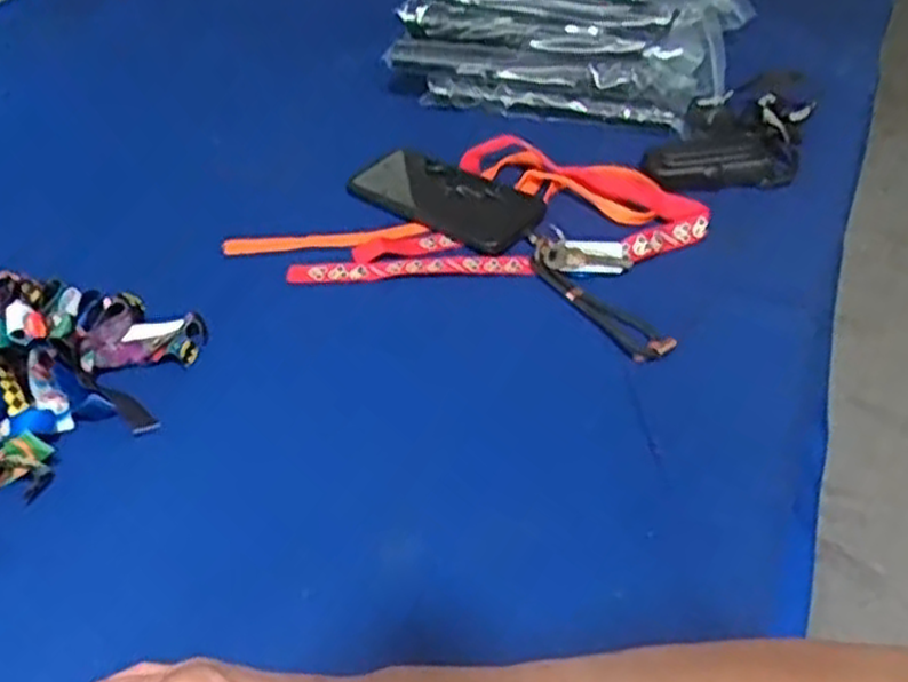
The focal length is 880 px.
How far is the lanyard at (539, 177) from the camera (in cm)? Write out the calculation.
Edges: (222, 242), (711, 217)
Real span ≈ 41.2 cm
Span in pixels = √((711 − 222)² + (242 − 217)²) = 490 px
Distance from the camera = focal length × real span / span in pixels = 880 × 41.2 / 490 = 74.0 cm
